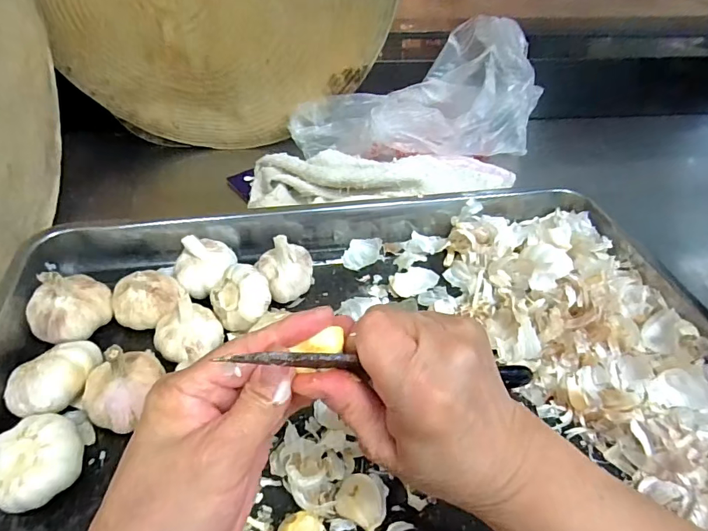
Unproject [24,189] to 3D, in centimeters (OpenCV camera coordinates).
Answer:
(-33.6, -7.8, 45.8)

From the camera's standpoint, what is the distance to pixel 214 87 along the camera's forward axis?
22.96 inches

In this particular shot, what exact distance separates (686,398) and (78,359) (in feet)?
1.533

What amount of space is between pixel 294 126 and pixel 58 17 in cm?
28.6

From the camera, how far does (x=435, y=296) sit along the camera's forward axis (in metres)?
0.445

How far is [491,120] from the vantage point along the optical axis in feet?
1.820

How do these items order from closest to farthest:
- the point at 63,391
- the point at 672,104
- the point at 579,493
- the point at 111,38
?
the point at 579,493
the point at 63,391
the point at 111,38
the point at 672,104

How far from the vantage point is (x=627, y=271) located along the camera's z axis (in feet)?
1.423

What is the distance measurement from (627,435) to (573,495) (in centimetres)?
17.1

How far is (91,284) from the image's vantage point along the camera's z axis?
1.291 feet

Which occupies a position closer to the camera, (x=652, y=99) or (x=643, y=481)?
(x=643, y=481)

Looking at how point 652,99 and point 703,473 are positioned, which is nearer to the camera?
point 703,473

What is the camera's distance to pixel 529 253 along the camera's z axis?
1.488 feet

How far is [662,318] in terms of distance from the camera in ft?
1.295

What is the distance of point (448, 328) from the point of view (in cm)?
21.0

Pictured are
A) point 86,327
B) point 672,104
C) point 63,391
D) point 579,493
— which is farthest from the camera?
point 672,104

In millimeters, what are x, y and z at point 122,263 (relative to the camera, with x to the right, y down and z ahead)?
(-237, -2, 460)

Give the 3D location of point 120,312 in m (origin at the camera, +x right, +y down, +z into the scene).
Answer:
(-0.202, 0.041, 0.389)

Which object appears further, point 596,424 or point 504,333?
point 504,333

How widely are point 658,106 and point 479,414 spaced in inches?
66.61

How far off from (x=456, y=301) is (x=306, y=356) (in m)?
0.268

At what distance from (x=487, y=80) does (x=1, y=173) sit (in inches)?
20.71

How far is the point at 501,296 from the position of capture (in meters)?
0.435
